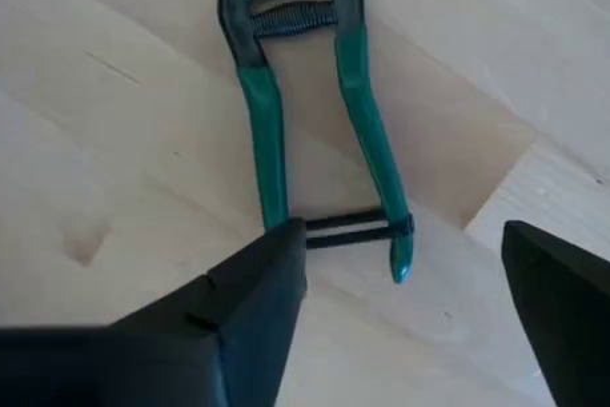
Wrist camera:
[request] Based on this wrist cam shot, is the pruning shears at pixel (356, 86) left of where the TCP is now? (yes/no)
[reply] Yes
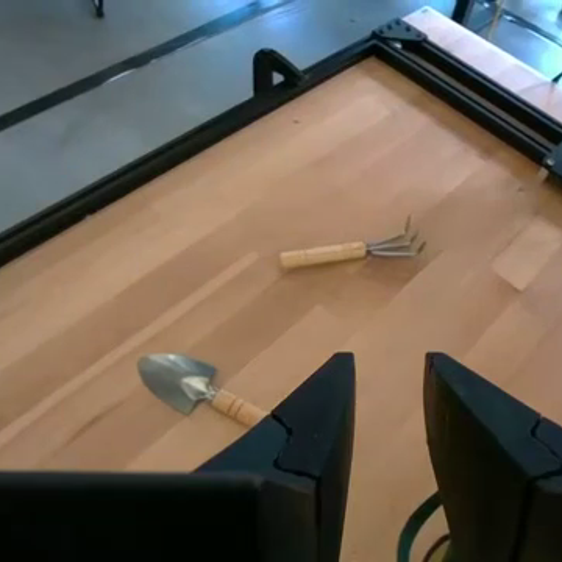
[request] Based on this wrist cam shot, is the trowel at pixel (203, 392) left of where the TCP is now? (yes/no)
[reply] Yes
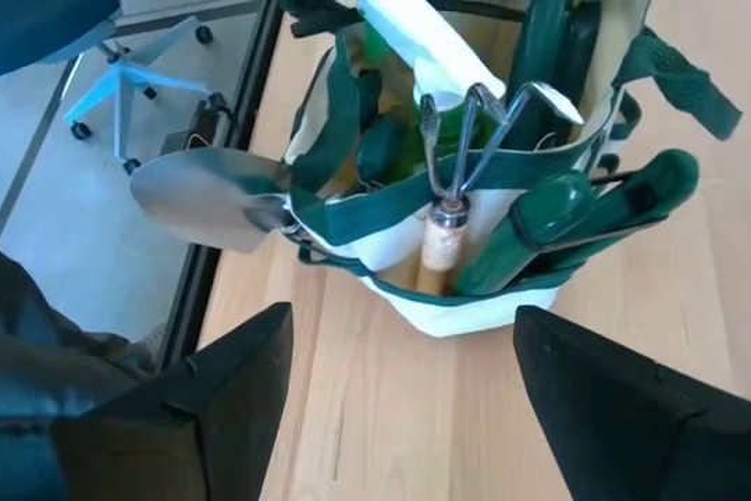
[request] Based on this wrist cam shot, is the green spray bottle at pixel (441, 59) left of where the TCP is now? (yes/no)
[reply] No
